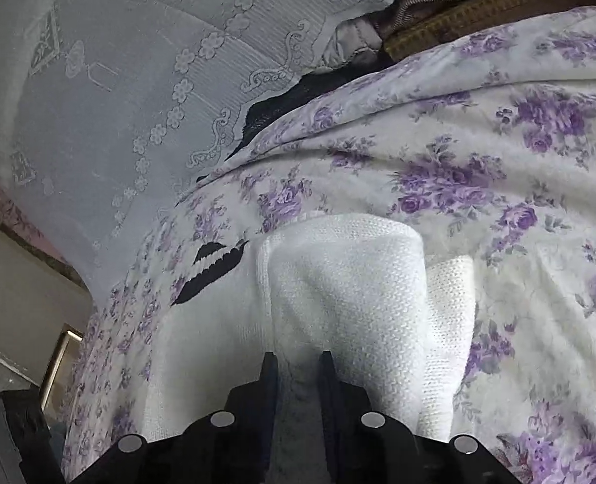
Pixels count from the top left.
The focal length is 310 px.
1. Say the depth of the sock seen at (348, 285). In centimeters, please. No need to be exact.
Around 12 cm.
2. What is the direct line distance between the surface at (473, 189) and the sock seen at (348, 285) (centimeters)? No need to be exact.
Roughly 9 cm.
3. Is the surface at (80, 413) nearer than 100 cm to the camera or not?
yes
